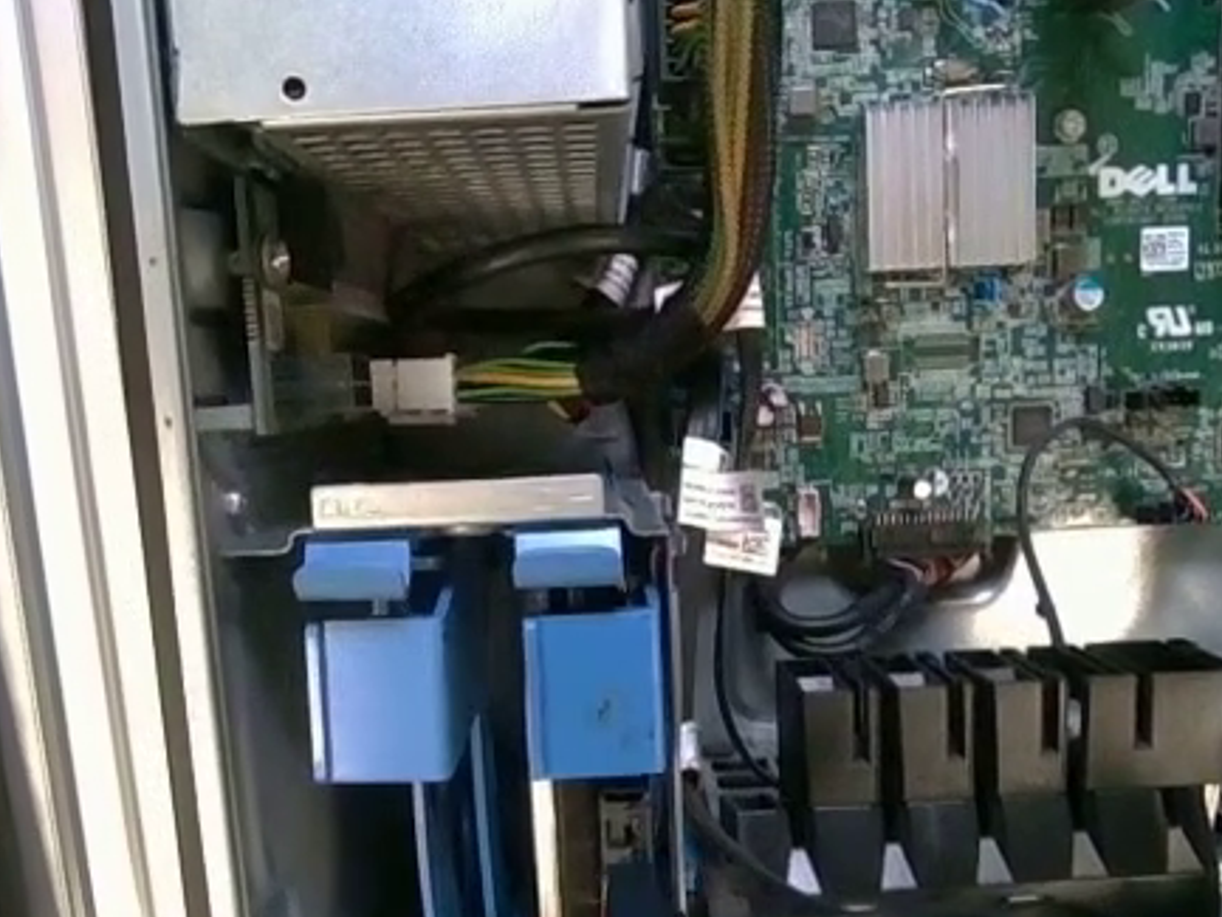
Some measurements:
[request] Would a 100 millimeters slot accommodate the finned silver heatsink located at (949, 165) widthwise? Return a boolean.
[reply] true
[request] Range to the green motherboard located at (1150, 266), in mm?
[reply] ~297 millimeters
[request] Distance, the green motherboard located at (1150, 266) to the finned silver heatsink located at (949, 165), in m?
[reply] ~0.063 meters
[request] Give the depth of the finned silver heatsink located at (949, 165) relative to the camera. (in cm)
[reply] ~28.7 centimeters
